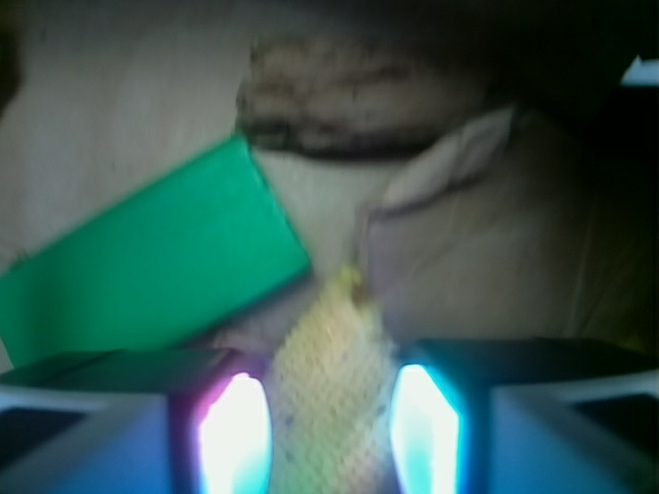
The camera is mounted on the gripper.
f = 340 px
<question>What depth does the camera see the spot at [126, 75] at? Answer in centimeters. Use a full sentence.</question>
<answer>Along the camera's viewing axis, the spot at [126, 75] is 7.7 centimeters out.</answer>
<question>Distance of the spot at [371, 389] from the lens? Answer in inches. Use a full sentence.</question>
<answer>The range from the camera to the spot at [371, 389] is 2.6 inches.</answer>
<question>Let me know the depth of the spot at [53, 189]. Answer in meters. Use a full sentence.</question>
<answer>The spot at [53, 189] is at a depth of 0.074 meters.</answer>
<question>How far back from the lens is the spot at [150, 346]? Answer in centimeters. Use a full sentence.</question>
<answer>The range from the camera to the spot at [150, 346] is 6.1 centimeters.</answer>
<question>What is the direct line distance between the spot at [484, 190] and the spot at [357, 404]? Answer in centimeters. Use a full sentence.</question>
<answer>A straight line from the spot at [484, 190] to the spot at [357, 404] would be 5.0 centimeters long.</answer>
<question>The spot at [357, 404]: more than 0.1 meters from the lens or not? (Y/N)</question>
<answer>N</answer>
